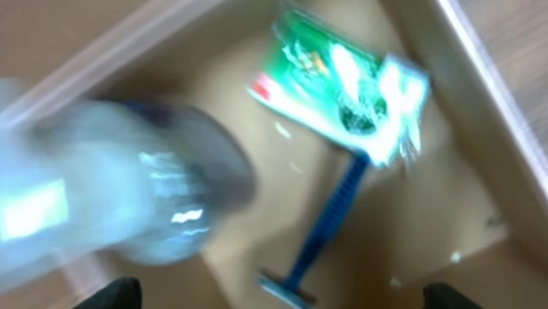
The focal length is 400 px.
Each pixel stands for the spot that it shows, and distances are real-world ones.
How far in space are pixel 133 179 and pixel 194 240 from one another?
0.136 ft

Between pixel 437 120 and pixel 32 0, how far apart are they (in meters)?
0.29

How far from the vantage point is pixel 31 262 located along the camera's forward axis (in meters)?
0.31

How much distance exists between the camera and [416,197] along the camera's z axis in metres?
0.25

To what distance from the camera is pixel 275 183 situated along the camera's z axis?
0.862 ft

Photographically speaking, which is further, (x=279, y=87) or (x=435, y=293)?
(x=279, y=87)

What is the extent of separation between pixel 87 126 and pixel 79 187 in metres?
0.04

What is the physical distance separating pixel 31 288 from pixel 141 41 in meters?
0.24

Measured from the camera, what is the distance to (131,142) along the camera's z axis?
16.4cm

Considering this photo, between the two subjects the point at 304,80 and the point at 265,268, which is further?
the point at 265,268

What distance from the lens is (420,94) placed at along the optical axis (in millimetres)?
216

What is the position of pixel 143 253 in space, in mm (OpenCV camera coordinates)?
(-54, 42, 169)

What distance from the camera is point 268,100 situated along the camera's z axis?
0.23m

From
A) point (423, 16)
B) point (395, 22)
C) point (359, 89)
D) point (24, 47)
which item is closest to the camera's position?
point (423, 16)

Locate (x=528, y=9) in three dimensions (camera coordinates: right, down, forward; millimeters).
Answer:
(146, -83, 223)

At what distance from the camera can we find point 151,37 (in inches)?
6.58

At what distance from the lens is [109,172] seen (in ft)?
0.48

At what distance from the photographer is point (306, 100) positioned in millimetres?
225

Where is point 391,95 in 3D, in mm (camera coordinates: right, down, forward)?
(64, -32, 215)

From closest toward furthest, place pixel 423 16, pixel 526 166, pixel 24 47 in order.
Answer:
pixel 526 166 → pixel 423 16 → pixel 24 47

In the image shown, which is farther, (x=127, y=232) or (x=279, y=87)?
(x=279, y=87)

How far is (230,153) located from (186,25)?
10.8cm

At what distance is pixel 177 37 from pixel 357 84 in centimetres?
9.8
